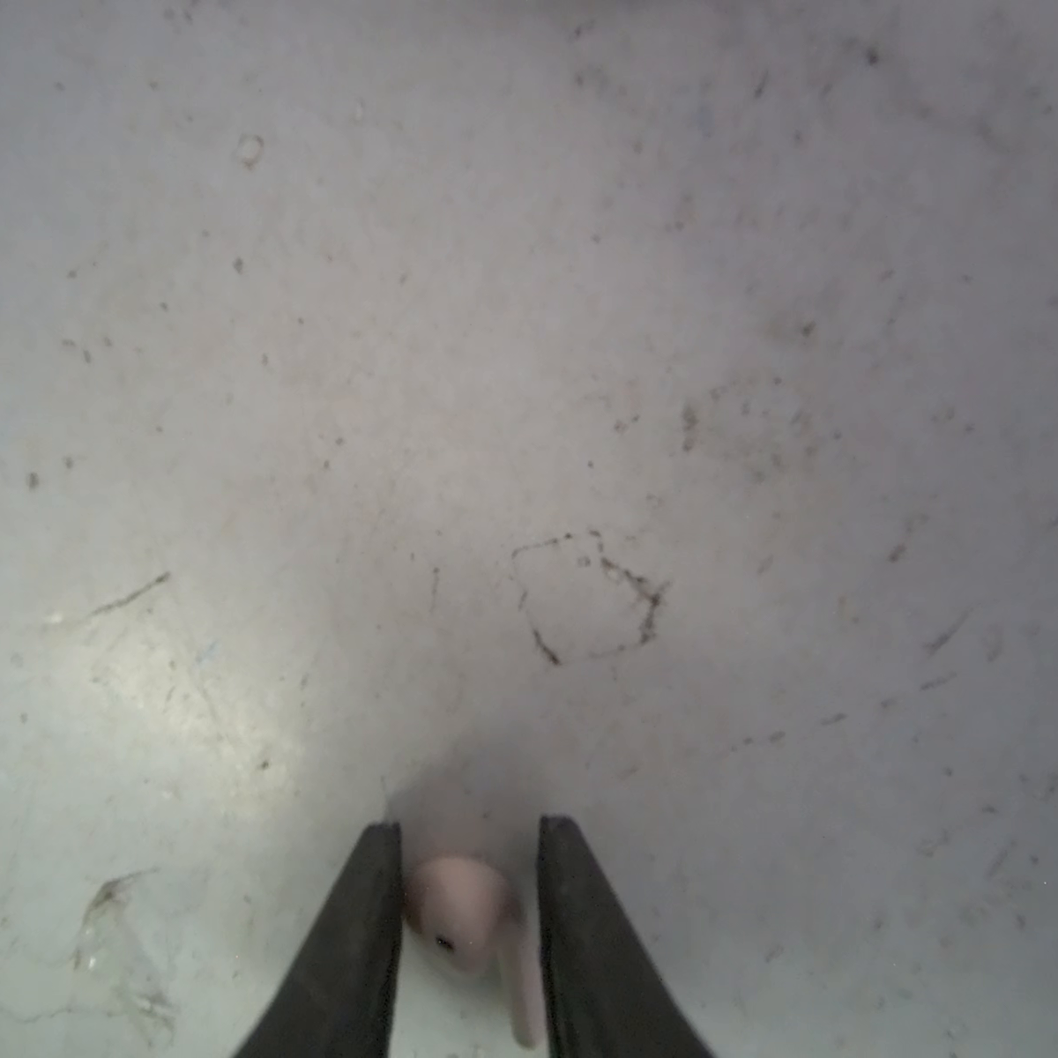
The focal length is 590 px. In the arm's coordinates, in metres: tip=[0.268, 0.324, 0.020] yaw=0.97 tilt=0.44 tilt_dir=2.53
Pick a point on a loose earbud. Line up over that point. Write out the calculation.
Loose earbud: pixel (454, 902)
Where the gripper would land: (468, 844)
Gap right in the image ≈ -0.003 m
Gap up in the image ≈ -0.007 m
Image right, in the arm's axes = (cos(yaw), sin(yaw)) = (cos(0.97), sin(0.97)) = (0.565, 0.825)
Image up, in the arm's axes = (-sin(yaw), cos(yaw)) = (-0.825, 0.565)
Move = gap right · image right + gap up · image up = -0.003 · (0.565, 0.825) + (-0.007) · (-0.825, 0.565) = (0.004, -0.006) m
Target = tip + move = (0.268, 0.324) + (0.004, -0.006) = (0.272, 0.318) m
Distance to move = √(0.004² + (-0.006)²) = 0.007 m
Lined up already (within 0.02 m)? 0.007 < 0.02, so yes
